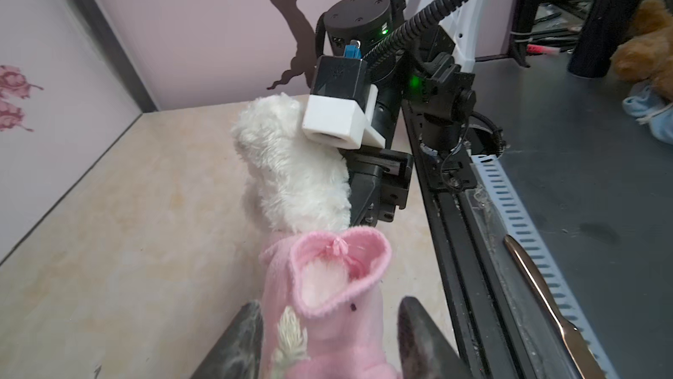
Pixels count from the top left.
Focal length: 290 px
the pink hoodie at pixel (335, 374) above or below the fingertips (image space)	below
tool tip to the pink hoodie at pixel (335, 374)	42 millimeters
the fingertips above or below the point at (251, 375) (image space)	above
